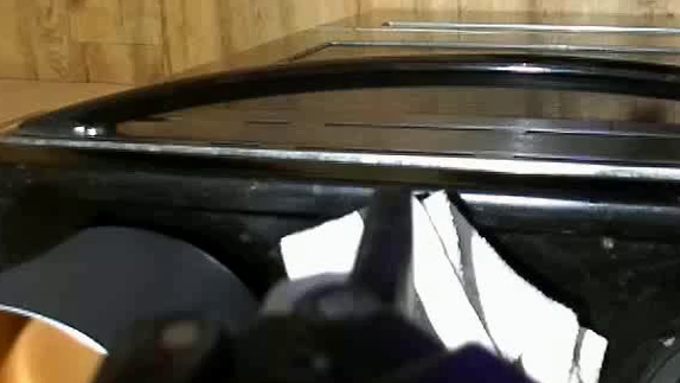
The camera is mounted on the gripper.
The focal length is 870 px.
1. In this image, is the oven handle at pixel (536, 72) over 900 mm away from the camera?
no
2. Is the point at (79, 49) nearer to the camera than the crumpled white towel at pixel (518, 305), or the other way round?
crumpled white towel at pixel (518, 305)
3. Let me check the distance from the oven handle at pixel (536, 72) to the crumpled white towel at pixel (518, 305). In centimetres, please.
15.0
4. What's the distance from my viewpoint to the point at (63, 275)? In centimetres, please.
49.6
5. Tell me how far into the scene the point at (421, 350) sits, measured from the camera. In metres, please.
0.102
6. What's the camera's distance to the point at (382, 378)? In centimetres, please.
9.8
